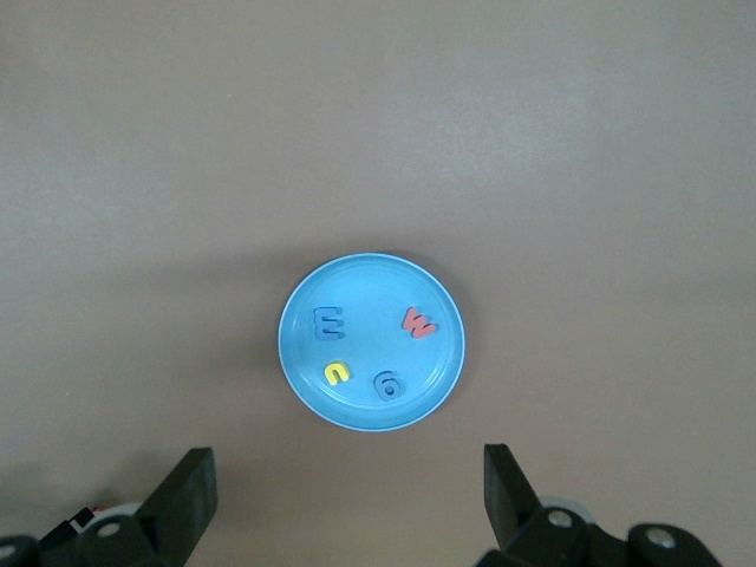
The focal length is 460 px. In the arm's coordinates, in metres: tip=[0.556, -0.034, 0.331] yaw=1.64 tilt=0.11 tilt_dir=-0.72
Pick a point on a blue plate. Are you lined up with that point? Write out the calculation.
Blue plate: pixel (304, 356)
Going straight down, the gripper lands at: (390, 282)
Error right in the picture ≈ -0.096 m
Error up in the picture ≈ -0.082 m
Picture right, in the arm's axes = (cos(yaw), sin(yaw)) = (cos(1.64), sin(1.64)) = (-0.069, 0.998)
Picture up, in the arm's axes = (-sin(yaw), cos(yaw)) = (-0.998, -0.069)
Move = error right · picture right + error up · picture up = -0.096 · (-0.069, 0.998) + (-0.082) · (-0.998, -0.069) = (0.088, -0.090) m
Goal = tip + move = (0.556, -0.034) + (0.088, -0.090) = (0.644, -0.124) m
Length of the move = √(0.088² + (-0.090)²) = 0.126 m
Lined up (within 0.02 m)? 0.126 ≥ 0.02, so no
